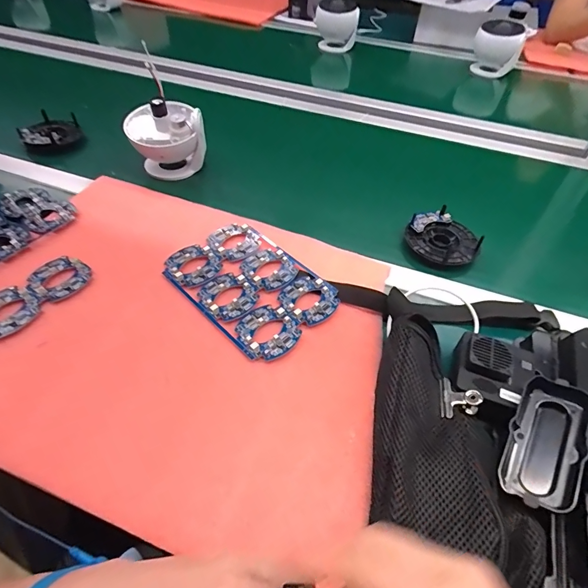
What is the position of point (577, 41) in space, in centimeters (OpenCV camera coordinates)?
(83.7, -74.4, 110.7)

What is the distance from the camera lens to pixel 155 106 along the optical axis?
1.923 feet

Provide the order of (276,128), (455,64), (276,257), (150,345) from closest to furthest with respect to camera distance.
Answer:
1. (150,345)
2. (276,257)
3. (276,128)
4. (455,64)

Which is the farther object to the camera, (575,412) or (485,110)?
(485,110)

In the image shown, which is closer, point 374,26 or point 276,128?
point 276,128

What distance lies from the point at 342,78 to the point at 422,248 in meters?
0.884

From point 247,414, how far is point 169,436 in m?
0.075

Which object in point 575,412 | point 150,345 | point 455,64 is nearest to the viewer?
point 575,412

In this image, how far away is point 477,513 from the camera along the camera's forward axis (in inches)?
11.06

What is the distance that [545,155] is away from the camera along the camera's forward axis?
30.41 inches

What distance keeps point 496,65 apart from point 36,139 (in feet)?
3.577

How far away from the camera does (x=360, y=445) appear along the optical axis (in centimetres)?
34.1

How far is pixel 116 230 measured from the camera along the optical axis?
1.652 ft

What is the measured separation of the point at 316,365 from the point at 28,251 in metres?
0.400

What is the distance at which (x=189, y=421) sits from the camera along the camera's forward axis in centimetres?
36.5

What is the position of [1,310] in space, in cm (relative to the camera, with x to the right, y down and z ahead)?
(-32.9, 1.8, 42.3)

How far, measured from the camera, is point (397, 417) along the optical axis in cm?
31.7

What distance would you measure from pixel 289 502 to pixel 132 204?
43.6cm

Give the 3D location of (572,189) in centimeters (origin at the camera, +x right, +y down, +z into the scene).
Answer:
(58.7, -22.0, 79.1)

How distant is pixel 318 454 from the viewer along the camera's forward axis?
0.343m

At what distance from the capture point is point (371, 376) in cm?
38.5

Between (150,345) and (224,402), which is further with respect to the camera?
(150,345)

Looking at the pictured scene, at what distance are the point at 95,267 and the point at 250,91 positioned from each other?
2.111ft
